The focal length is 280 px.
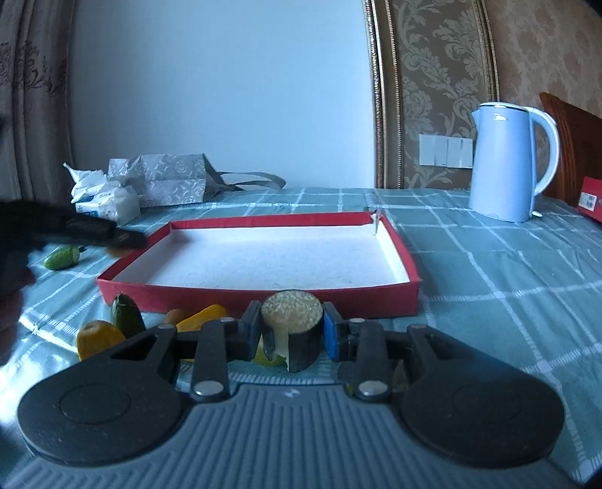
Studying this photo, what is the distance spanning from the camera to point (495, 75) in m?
0.571

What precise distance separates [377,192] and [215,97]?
1.930 feet

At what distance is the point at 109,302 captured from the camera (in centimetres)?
25.5

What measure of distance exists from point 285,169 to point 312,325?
76.4cm

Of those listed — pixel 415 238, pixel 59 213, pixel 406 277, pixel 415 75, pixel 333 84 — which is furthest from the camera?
pixel 333 84

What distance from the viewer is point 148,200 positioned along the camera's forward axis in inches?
24.54

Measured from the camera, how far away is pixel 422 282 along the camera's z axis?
276 millimetres

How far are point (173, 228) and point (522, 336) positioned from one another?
47.0 centimetres

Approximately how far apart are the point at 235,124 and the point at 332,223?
592 mm

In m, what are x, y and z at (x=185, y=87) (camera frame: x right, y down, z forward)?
(-0.356, -0.515, 0.804)

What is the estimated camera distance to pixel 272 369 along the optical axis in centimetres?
18.2

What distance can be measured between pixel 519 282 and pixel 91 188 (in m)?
0.787

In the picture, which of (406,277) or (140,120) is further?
(140,120)

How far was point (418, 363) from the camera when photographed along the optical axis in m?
0.067

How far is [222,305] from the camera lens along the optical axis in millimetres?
232

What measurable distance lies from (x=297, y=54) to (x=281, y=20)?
13.6 cm

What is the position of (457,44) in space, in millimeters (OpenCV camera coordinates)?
(496, -577, 570)

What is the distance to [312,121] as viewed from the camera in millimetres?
778

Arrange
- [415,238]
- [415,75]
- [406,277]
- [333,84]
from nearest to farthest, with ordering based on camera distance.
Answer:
1. [406,277]
2. [415,238]
3. [415,75]
4. [333,84]

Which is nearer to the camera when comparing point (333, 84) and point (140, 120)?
point (333, 84)

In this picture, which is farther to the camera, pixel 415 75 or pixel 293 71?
pixel 293 71

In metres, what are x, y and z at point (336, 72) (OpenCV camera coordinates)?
(0.133, -0.484, 0.707)

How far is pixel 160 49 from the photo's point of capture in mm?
763
